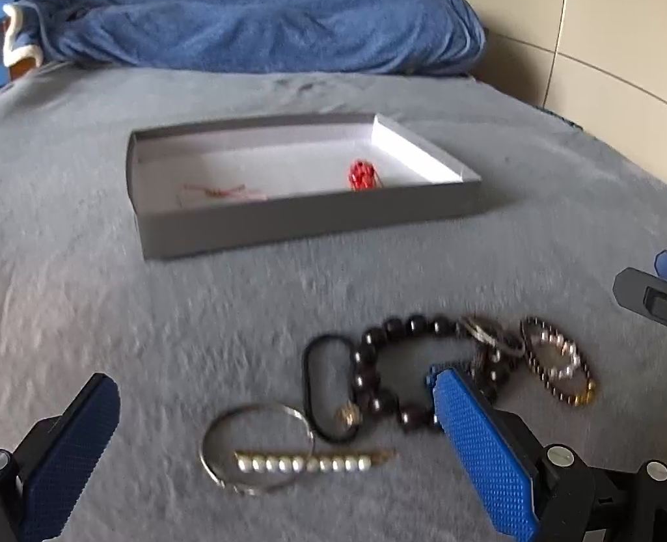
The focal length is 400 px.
- the spot at pixel (81, 447) distance from lens: 74 mm
- farther from viewpoint the spot at pixel (500, 175) vs the spot at pixel (322, 25): the spot at pixel (322, 25)
- measured distance the spot at pixel (0, 363) to the spot at pixel (315, 56): 1024 mm
- the spot at pixel (251, 361) range from camera: 197 mm
- camera proximity the spot at pixel (315, 56) vs the spot at pixel (152, 370): the spot at pixel (152, 370)
